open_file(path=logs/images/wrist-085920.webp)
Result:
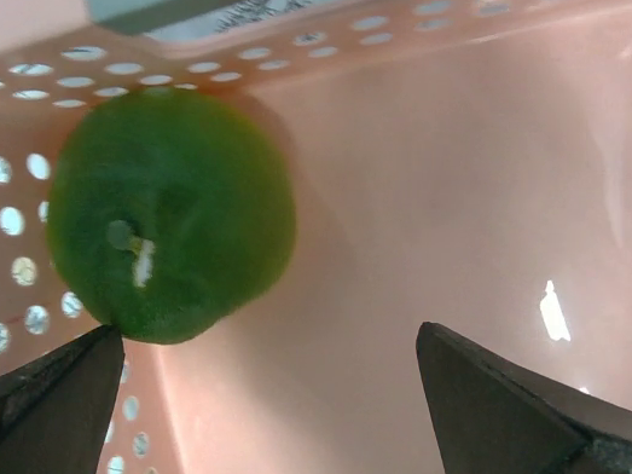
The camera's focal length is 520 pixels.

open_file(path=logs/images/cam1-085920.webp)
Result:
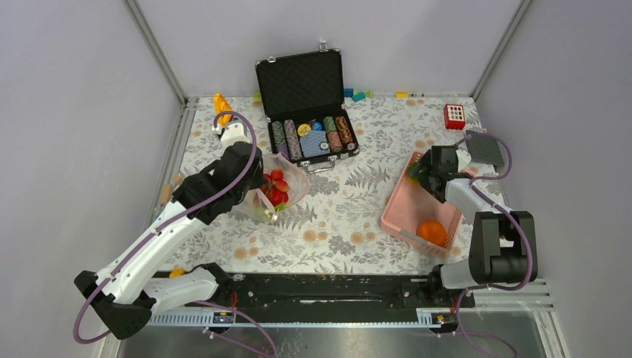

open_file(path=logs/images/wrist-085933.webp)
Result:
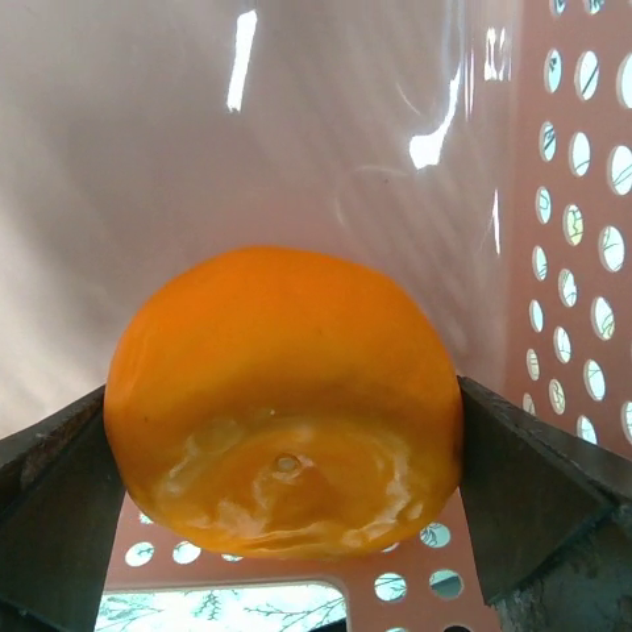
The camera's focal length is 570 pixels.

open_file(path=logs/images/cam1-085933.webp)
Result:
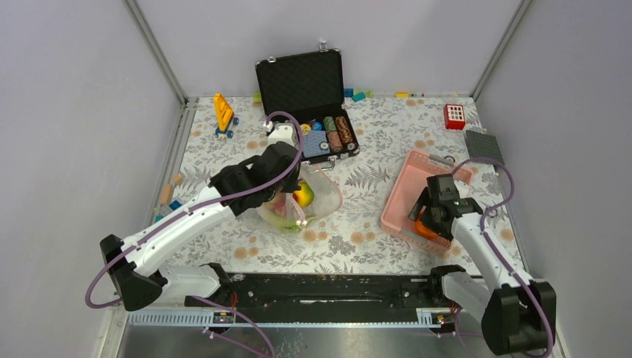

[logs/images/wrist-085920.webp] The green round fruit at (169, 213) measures 7cm across.
